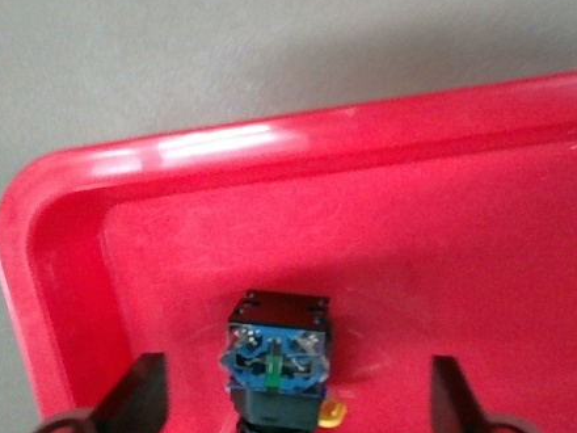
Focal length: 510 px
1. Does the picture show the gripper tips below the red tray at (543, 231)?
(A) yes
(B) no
A
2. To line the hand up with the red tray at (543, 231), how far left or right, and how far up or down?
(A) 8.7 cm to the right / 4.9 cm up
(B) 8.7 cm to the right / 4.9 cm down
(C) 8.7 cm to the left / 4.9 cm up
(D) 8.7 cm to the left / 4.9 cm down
A
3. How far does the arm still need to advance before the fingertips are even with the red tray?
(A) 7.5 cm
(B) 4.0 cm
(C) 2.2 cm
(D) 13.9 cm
C
